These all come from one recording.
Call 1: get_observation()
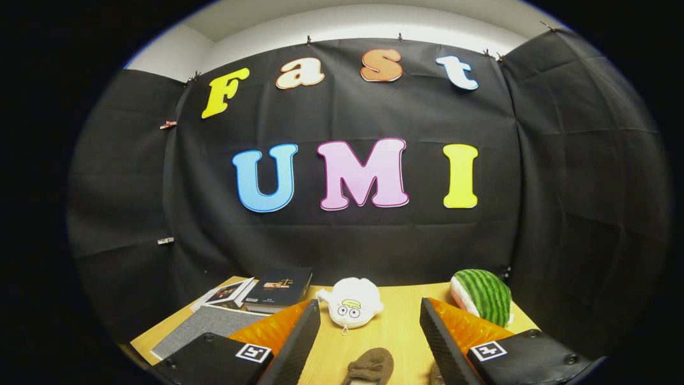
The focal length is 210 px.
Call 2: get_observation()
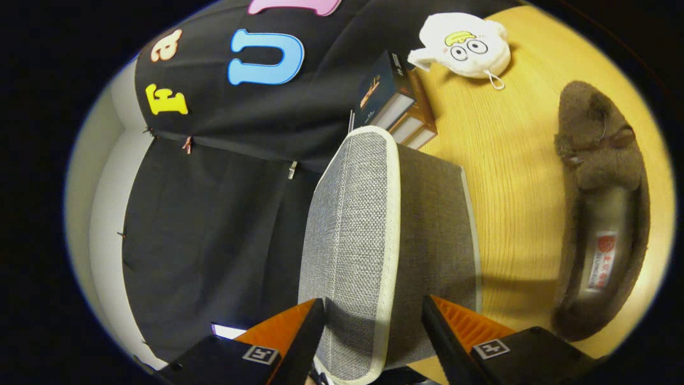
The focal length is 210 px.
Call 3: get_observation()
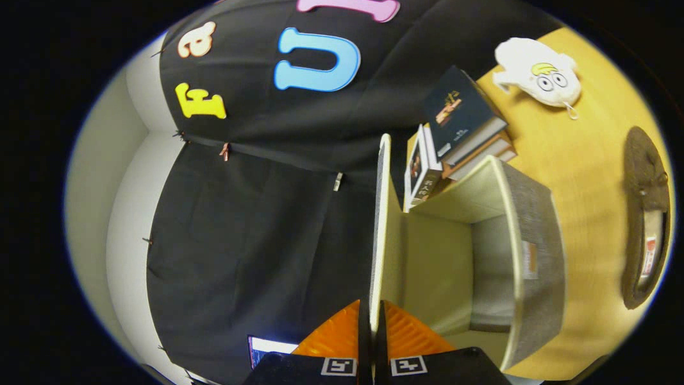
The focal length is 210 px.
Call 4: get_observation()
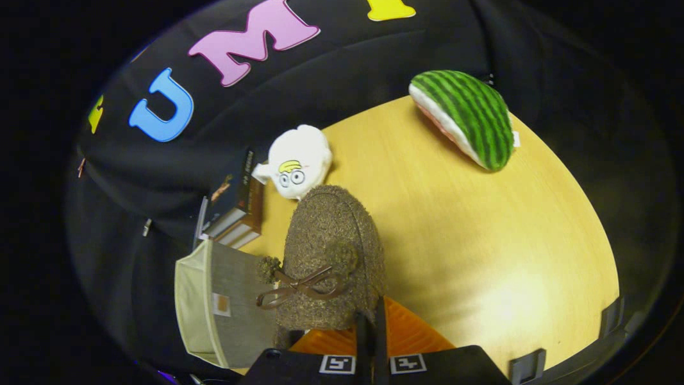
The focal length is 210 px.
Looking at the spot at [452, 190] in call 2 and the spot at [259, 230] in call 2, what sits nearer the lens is the spot at [452, 190] in call 2.
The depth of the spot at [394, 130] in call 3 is 87.9 cm.
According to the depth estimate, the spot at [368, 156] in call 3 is 107.3 cm from the camera.
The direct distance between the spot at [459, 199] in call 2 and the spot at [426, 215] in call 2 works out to 7.8 cm.
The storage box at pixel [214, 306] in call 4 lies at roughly 23.4 cm from the camera.
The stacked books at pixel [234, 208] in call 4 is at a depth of 42.6 cm.
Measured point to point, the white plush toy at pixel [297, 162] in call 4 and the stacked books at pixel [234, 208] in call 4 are 18.1 cm apart.
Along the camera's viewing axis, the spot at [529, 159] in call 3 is 27.9 cm out.
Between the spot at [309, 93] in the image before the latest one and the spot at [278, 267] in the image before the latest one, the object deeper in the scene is the spot at [278, 267] in the image before the latest one.
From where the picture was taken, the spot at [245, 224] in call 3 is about 108.1 cm away.
